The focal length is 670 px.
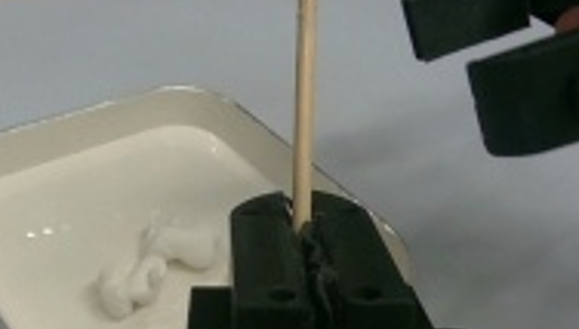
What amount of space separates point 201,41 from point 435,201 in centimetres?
16.7

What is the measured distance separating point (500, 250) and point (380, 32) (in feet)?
0.66

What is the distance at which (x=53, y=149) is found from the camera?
0.28m

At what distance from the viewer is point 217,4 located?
17.42 inches

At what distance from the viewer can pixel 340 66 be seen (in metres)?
0.42

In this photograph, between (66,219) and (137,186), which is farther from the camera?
(137,186)

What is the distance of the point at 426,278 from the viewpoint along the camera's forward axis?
0.29 m

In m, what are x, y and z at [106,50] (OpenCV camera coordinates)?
(-0.101, -0.062, 0.368)

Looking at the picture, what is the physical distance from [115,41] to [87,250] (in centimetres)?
16.6

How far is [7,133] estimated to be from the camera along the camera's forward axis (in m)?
0.27

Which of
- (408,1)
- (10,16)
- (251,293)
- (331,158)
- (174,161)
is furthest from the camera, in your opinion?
(10,16)

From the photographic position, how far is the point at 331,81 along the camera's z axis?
0.40m

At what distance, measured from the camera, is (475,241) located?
12.40 inches

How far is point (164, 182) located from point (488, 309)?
0.15 metres

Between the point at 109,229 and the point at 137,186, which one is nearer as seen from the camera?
the point at 109,229

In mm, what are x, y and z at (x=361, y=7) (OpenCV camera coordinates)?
(50, -110, 491)

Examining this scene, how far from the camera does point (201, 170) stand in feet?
1.00
